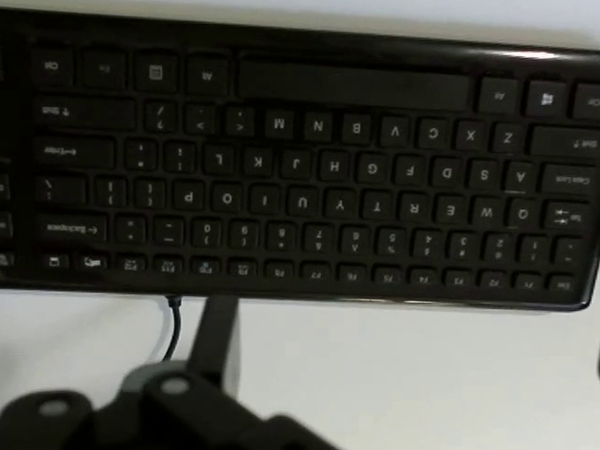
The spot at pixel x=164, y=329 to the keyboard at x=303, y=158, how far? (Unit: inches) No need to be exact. Roughly 5 inches
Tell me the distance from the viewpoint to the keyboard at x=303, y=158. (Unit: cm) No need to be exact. Roughly 33 centimetres
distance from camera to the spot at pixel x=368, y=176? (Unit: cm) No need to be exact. Roughly 34 centimetres
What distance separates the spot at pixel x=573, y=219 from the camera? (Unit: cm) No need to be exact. Roughly 35 centimetres
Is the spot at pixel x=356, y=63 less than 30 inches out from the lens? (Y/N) Y
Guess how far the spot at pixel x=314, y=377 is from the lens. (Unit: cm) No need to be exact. Roughly 40 centimetres
